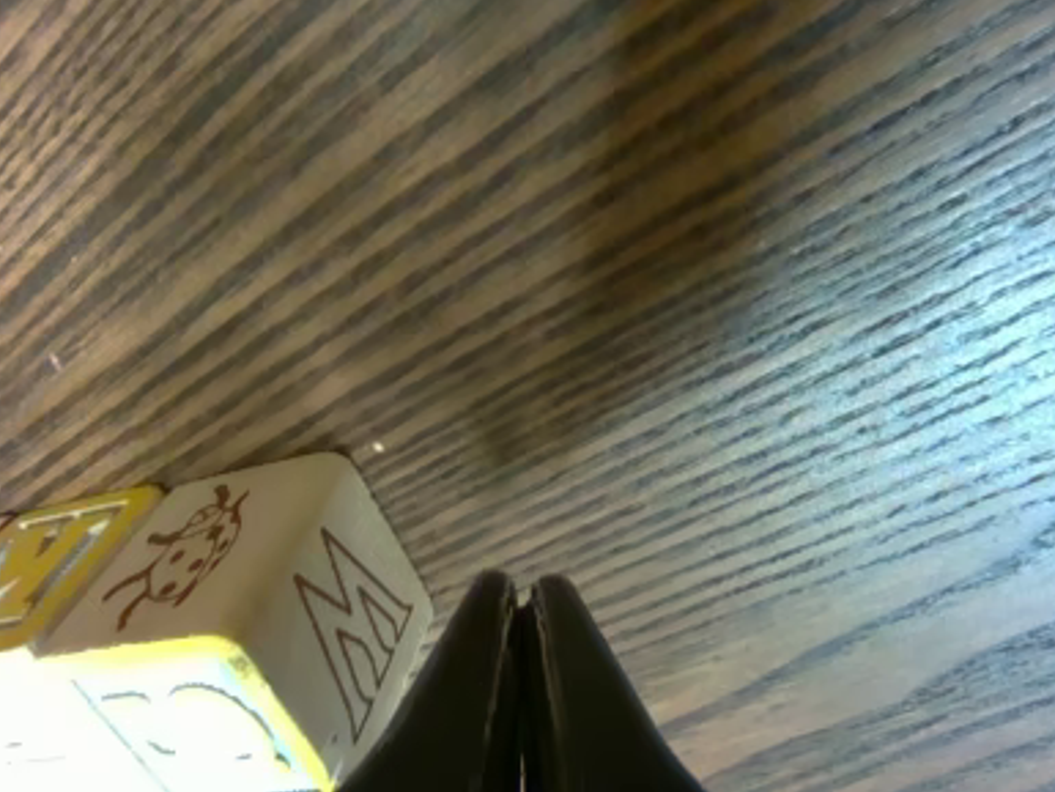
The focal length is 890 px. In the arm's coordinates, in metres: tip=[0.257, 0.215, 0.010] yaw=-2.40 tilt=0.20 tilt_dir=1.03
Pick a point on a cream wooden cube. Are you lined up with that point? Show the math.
Cream wooden cube: at (237, 642)
Where the gripper would land: (546, 506)
Gap right in the picture ~ -0.026 m
Gap up in the picture ~ 0.002 m
Picture right, in the arm's axes = (cos(yaw), sin(yaw)) = (cos(-2.40), sin(-2.40)) = (-0.737, -0.675)
Picture up, in the arm's axes = (-sin(yaw), cos(yaw)) = (0.675, -0.737)
Move = gap right * picture right + gap up * picture up = -0.026 * (-0.737, -0.675) + 0.002 * (0.675, -0.737) = (0.021, 0.016) m
Target = tip + move = (0.257, 0.215) + (0.021, 0.016) = (0.278, 0.231) m
Length of the move = sqrt(0.021**2 + 0.016**2) = 0.026 m
Lined up (within 0.02 m)? 0.026 >= 0.02, so no
